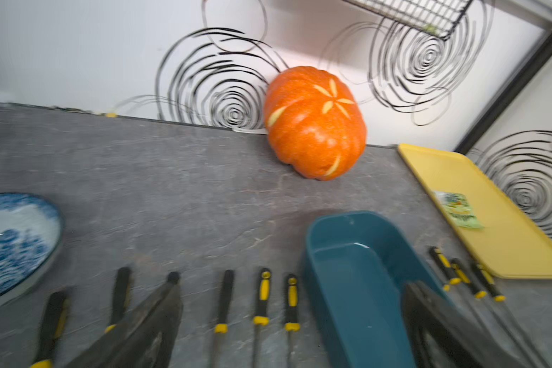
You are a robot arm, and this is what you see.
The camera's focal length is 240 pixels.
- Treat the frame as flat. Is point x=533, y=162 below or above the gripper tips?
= above
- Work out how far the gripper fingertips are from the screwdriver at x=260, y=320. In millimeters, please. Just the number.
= 217
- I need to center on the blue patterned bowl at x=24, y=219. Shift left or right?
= left
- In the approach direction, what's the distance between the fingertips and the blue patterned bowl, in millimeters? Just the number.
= 141
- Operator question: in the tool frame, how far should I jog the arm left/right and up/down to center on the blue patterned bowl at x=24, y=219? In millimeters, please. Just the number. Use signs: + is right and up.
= (-291, -85)
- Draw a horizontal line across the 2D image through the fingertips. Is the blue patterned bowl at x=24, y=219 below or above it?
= above
